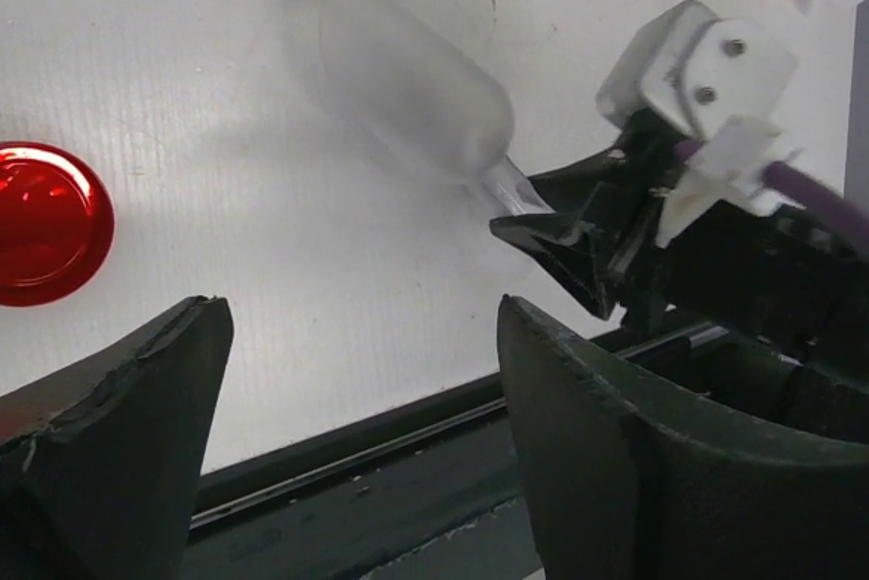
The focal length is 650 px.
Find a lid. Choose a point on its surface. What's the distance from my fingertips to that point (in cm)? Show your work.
Where the fingertips would meet: pixel (358, 309), depth ≈ 14.9 cm
Lid: pixel (21, 223), depth ≈ 24.6 cm
Ahead = object depth - fingertip depth = 24.6 - 14.9 = 9.7 cm
Right of the fingertips ≈ -13.1 cm
Down from the fingertips ≈ -2.1 cm
Total distance = √(ahead² + right² + down²) = √(9.7² + (-13.1)² + (-2.1)²) = 16.4 cm
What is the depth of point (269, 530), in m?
0.335
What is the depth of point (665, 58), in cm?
20.1
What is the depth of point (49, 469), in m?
0.068
